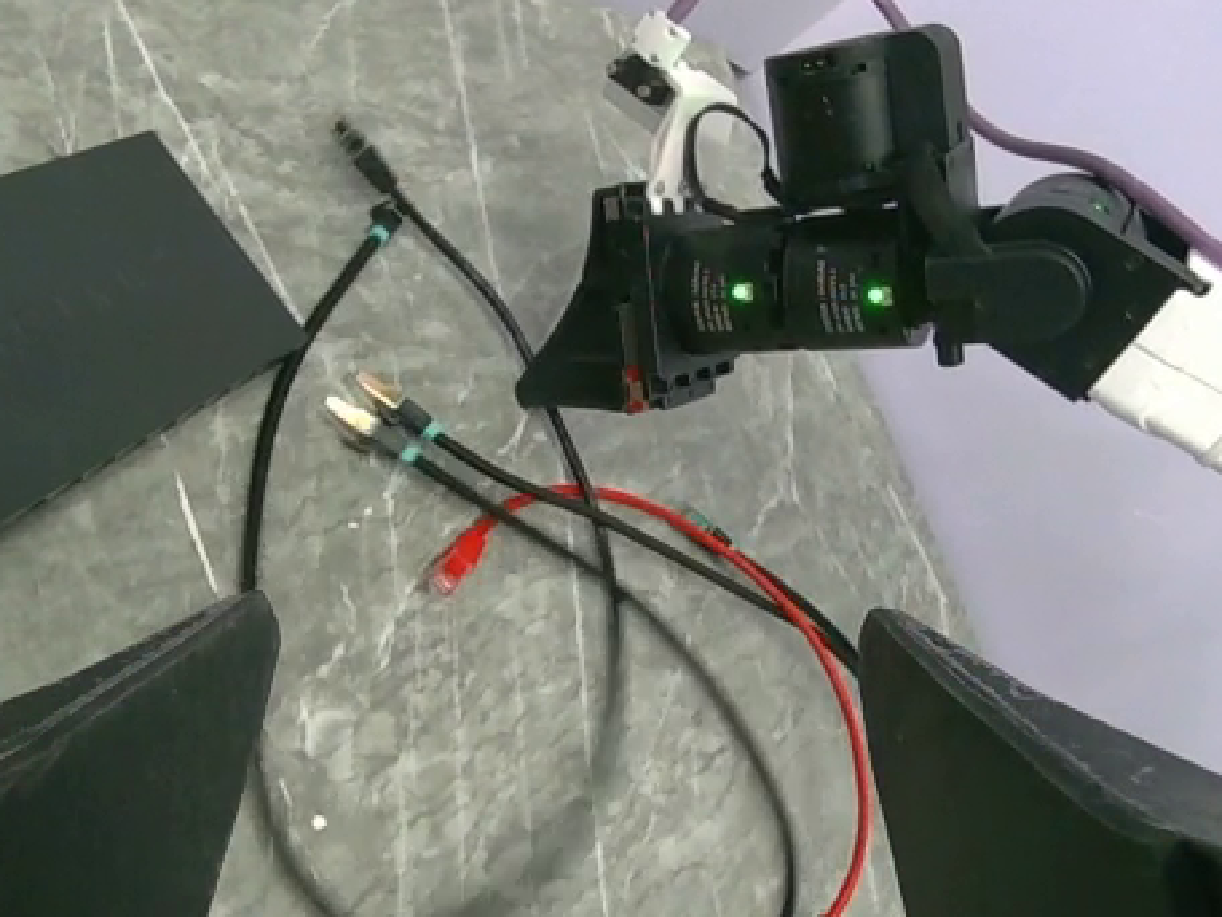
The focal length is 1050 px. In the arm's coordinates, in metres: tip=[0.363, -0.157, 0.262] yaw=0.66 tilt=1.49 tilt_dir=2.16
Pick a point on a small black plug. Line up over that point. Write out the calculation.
Small black plug: pixel (373, 170)
Spot straight below the gripper: (3, 898)
Gap right in the picture ~ 0.060 m
Gap up in the picture ~ 0.355 m
Picture right, in the arm's axes = (cos(yaw), sin(yaw)) = (cos(0.66), sin(0.66)) = (0.790, 0.613)
Picture up, in the arm's axes = (-sin(yaw), cos(yaw)) = (-0.613, 0.790)
Move = gap right * picture right + gap up * picture up = 0.060 * (0.790, 0.613) + 0.355 * (-0.613, 0.790) = (-0.170, 0.317) m
Target = tip + move = (0.363, -0.157) + (-0.170, 0.317) = (0.193, 0.160) m
Length of the move = sqrt((-0.170)**2 + 0.317**2) = 0.360 m
Lined up before moving (within 0.02 m)? 0.360 >= 0.02, so no
